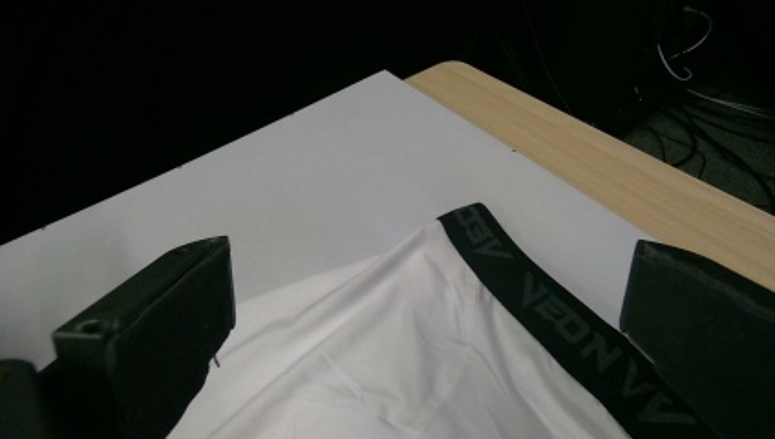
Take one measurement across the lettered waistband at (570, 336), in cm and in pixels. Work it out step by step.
Real size ≈ 3.3 cm
Endpoints: (552, 354), (594, 313)
Apparent size = √((594 - 552)² + (354 - 313)²) = 59 px
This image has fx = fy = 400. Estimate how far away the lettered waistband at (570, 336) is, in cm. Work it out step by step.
Distance from the camera = focal length · real size / apparent size = 400 · 3.3 / 59 = 22.4 cm
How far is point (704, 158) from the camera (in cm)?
119.3
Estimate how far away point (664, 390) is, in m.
0.190
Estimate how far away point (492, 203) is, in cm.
30.5
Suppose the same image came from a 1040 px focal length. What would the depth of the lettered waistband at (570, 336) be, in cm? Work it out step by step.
Distance from the camera = focal length · real size / apparent size = 1040 · 3.3 / 59 = 58.2 cm
